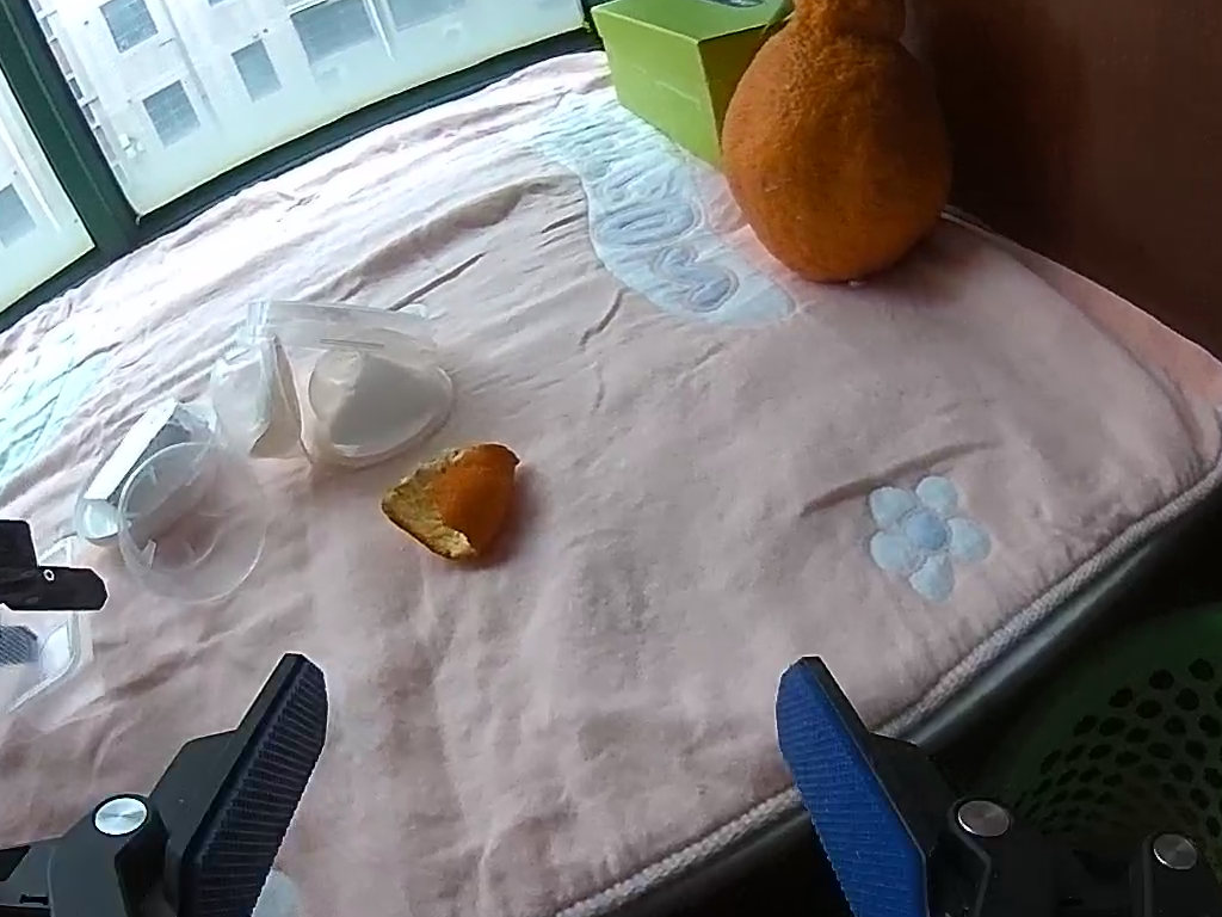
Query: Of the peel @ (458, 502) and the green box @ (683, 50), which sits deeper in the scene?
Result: the green box
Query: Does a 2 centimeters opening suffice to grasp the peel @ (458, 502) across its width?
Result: no
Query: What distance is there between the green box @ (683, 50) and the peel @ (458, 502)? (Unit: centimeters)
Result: approx. 30.6 centimeters
